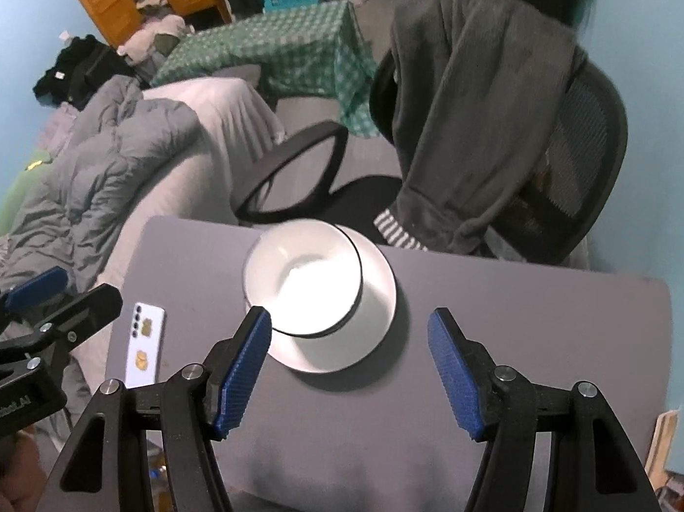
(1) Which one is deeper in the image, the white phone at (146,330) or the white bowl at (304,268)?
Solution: the white phone
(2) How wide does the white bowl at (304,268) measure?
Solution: 4.1 inches
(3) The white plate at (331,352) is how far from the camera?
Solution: 11.2 inches
